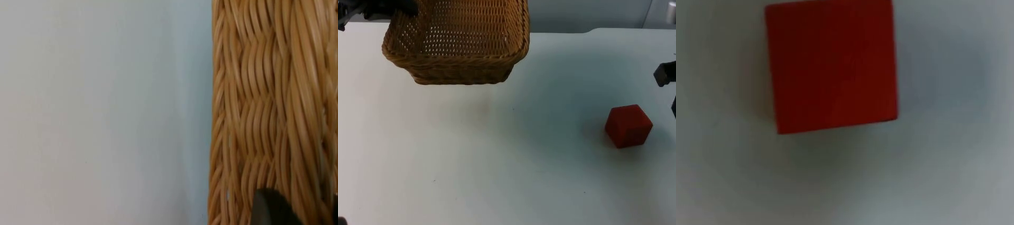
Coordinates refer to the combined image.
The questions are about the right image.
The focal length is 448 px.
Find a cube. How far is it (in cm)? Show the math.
Location: (831, 60)
Edges: (769, 69), (895, 54)
Size in the image = sqrt((895 - 769)^2 + (69 - 54)^2) = 127 px
Actual size: about 5.0 cm
Depth = focal length * actual size / size in the image = 448 * 5.0 / 127 = 17.6 cm
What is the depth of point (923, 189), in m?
0.24
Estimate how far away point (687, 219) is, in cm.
23.7
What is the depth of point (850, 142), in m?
0.23
